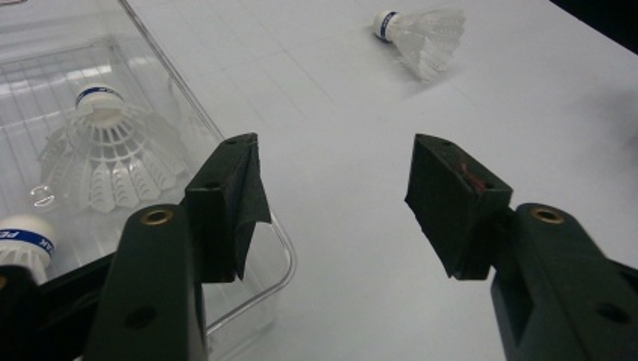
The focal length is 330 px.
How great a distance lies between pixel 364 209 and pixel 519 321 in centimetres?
15.1

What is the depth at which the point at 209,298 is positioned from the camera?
0.556ft

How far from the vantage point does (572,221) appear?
7.1cm

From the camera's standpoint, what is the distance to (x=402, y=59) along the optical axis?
315 mm

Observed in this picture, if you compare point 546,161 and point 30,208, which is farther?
point 546,161

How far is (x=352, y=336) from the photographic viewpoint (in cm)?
17.3

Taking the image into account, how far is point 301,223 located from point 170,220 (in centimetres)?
13.3

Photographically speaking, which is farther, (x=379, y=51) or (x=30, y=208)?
(x=379, y=51)

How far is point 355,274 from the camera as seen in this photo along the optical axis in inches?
7.55

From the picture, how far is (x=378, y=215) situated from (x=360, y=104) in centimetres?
10.2

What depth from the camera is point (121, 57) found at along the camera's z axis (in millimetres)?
250

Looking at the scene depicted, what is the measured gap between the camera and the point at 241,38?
0.950 feet

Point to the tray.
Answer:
(232, 260)

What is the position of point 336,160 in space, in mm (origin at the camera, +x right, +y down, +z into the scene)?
(12, -15, 234)

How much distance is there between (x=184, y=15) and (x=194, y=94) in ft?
0.326

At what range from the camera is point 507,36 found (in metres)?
0.374

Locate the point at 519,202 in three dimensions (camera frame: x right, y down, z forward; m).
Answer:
(0.151, 0.016, 0.245)

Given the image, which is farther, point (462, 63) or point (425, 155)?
point (462, 63)
